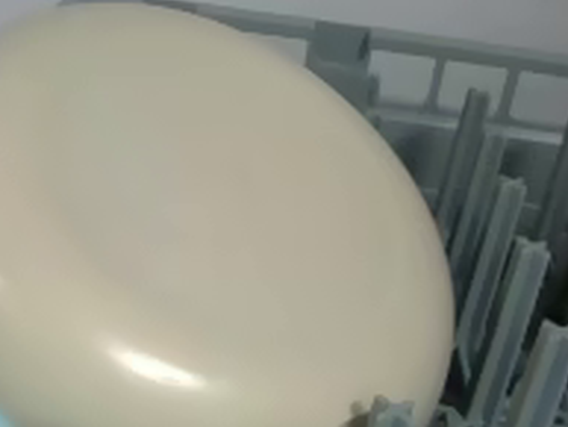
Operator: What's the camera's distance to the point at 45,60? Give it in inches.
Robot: 11.7 inches
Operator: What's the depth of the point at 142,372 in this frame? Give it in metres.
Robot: 0.241 metres
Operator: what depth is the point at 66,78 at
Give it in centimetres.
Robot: 29.6 centimetres
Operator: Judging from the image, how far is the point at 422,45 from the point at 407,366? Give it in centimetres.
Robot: 27.6 centimetres
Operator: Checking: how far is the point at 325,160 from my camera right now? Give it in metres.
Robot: 0.320 metres
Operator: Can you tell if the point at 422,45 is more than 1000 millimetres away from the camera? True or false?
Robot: false
